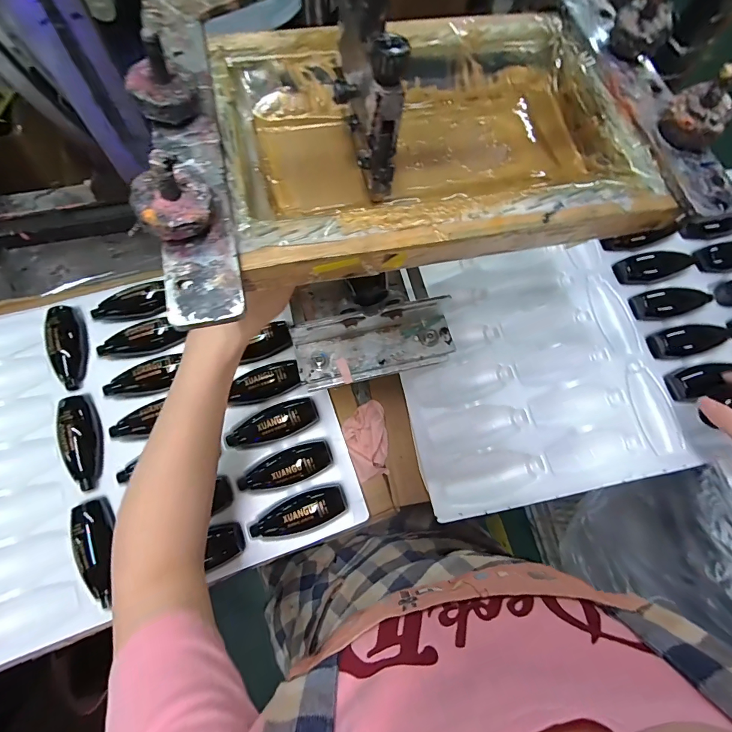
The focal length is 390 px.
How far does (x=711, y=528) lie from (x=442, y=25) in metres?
0.806

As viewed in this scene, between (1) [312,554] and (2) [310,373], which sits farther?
(1) [312,554]

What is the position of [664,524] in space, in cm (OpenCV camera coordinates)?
(63.4, 33.7, 82.2)

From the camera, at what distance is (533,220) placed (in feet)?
0.653

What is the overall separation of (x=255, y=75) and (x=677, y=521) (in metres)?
1.045

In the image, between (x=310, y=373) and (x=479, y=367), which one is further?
(x=479, y=367)

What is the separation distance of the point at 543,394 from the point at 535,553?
1.065 m

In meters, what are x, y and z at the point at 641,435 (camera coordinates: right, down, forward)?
(0.305, 0.077, 0.429)

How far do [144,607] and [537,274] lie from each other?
511 mm

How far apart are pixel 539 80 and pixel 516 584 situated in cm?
34.4

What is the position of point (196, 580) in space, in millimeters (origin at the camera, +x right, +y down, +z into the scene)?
(-127, 161, 290)

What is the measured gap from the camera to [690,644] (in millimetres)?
221

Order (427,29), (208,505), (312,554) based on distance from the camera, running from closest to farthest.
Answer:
(427,29)
(208,505)
(312,554)

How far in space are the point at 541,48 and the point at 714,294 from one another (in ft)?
1.422

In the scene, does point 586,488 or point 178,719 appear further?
point 586,488

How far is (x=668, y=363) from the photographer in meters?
0.454

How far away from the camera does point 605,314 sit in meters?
0.473

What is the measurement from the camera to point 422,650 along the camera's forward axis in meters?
0.228

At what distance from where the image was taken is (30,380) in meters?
0.436

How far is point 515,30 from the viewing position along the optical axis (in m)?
0.251

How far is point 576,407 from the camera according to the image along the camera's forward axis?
0.437 meters

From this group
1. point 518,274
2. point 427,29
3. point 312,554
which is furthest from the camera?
point 312,554

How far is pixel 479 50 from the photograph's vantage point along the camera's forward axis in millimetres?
247
